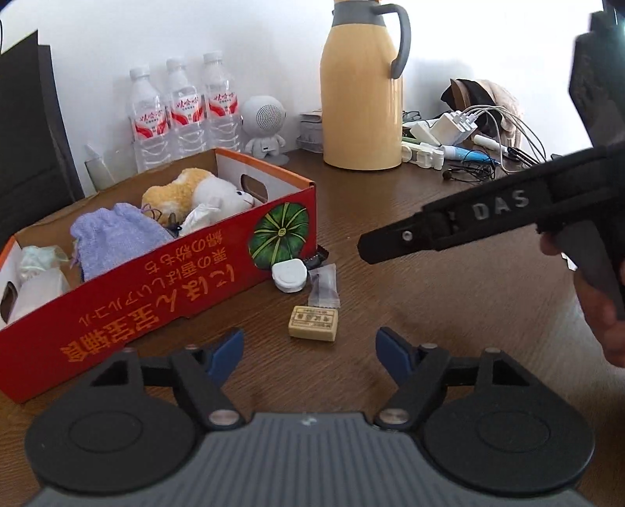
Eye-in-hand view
> Which has the larger depth value, the red cardboard box at (163,280) or the white round case at (287,276)?
The white round case is the farther one.
> Can you tell if the purple pouch at (117,238) is closer to the camera than the yellow thermos jug at (361,90)? (yes/no)
Yes
> Estimate the distance from the camera to the tan block at (313,323).
Close to 0.194 metres.
> The plush toy at (203,195) vs the white robot-shaped speaker at (265,120), which is nearer the lens?
Closer: the plush toy
> What depth would a depth sensor at the camera report for the point at (271,341)?
Around 0.198 metres.
